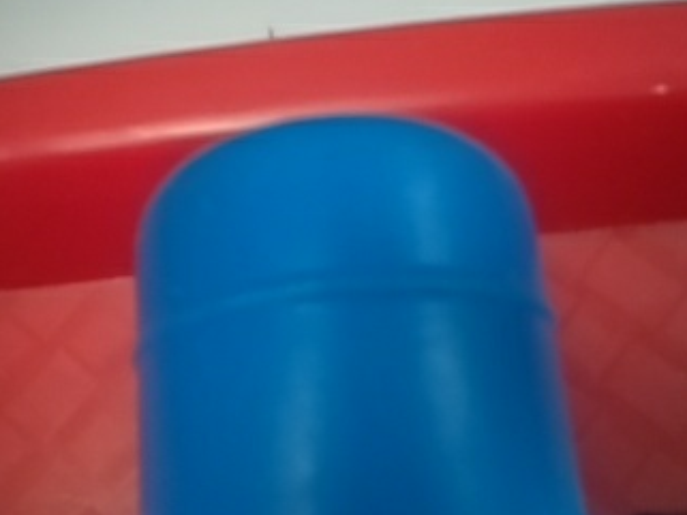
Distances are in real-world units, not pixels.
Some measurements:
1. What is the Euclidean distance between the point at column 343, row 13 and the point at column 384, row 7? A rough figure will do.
6 millimeters
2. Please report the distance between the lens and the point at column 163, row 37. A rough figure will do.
108 millimeters
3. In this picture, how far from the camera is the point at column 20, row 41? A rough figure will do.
109 millimeters
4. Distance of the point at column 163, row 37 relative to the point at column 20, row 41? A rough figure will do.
22 millimeters
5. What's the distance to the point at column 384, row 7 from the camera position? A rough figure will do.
107 millimeters
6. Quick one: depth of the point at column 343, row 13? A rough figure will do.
107 millimeters
